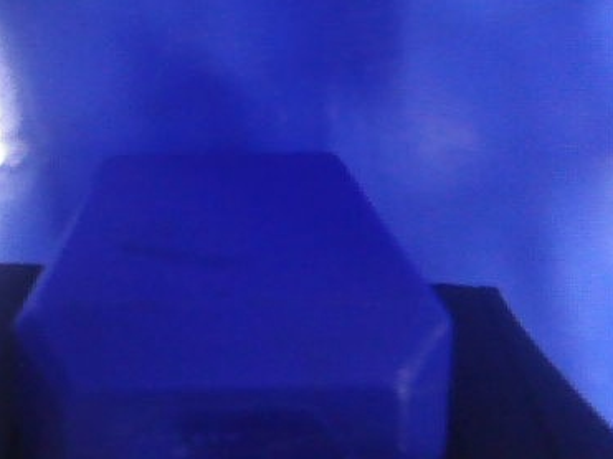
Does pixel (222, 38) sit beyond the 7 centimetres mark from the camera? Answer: yes
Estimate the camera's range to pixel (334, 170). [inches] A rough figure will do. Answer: 5 inches
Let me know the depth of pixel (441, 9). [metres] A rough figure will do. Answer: 0.15 metres
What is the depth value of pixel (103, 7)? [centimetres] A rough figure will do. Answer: 14 centimetres
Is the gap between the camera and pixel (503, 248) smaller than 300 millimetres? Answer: yes
